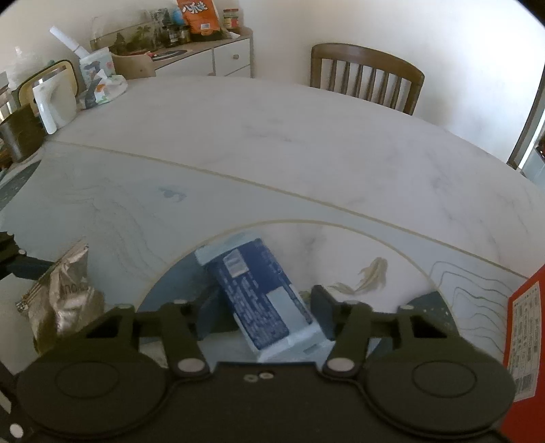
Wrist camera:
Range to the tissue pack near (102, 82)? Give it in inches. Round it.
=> I'd estimate 16 inches.
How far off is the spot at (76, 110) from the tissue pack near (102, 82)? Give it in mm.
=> Approximately 90 millimetres.
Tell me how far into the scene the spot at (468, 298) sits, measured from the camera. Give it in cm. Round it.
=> Maybe 16 centimetres.
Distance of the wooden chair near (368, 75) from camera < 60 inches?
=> yes
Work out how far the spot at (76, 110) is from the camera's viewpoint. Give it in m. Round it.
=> 0.41 metres from the camera.
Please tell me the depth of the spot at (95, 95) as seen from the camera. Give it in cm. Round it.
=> 42 centimetres or so.
